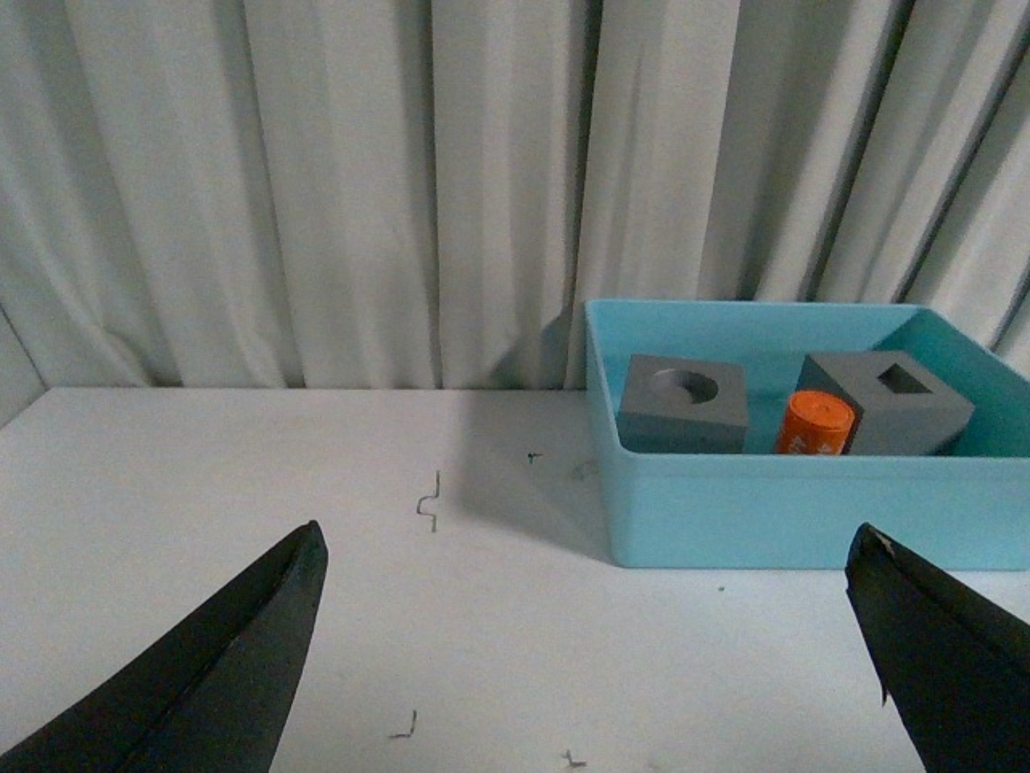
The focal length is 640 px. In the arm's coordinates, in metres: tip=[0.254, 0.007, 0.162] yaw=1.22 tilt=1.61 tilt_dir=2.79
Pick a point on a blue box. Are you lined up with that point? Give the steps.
Blue box: pixel (770, 527)
Going straight down, the gripper lands: below the image
Error right in the image ≈ 0.167 m
Error up in the image ≈ 0.248 m
Image right, in the arm's axes = (cos(yaw), sin(yaw)) = (cos(1.22), sin(1.22)) = (0.344, 0.939)
Image up, in the arm's axes = (-sin(yaw), cos(yaw)) = (-0.939, 0.344)
Move = error right · image right + error up · image up = 0.167 · (0.344, 0.939) + 0.248 · (-0.939, 0.344) = (-0.175, 0.242) m
Target = tip + move = (0.254, 0.007) + (-0.175, 0.242) = (0.079, 0.249) m
Length of the move = √((-0.175)² + 0.242²) = 0.299 m
Lined up (within 0.02 m)? 0.299 ≥ 0.02, so no
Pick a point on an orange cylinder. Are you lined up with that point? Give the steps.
Orange cylinder: pixel (816, 419)
Going straight down, the gripper lands: below the image
Error right in the image ≈ 0.211 m
Error up in the image ≈ 0.308 m
Image right, in the arm's axes = (cos(yaw), sin(yaw)) = (cos(1.22), sin(1.22)) = (0.344, 0.939)
Image up, in the arm's axes = (-sin(yaw), cos(yaw)) = (-0.939, 0.344)
Move = error right · image right + error up · image up = 0.211 · (0.344, 0.939) + 0.308 · (-0.939, 0.344) = (-0.217, 0.304) m
Target = tip + move = (0.254, 0.007) + (-0.217, 0.304) = (0.037, 0.311) m
Length of the move = √((-0.217)² + 0.304²) = 0.374 m
Lined up (within 0.02 m)? 0.374 ≥ 0.02, so no
